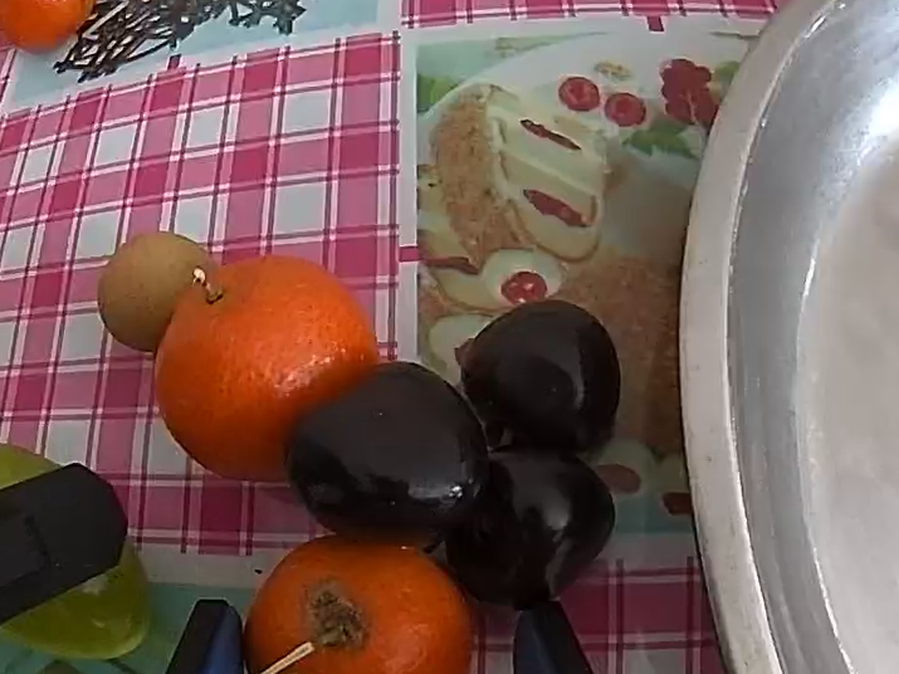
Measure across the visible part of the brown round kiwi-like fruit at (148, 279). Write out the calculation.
Real span: about 2.5 cm
Edges: (111, 333), (179, 235)
Span in the image = sqrt((179 - 111)^2 + (333 - 235)^2) = 119 px
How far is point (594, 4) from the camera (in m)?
0.164
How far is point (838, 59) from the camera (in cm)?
12.3
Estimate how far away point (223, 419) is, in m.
0.124
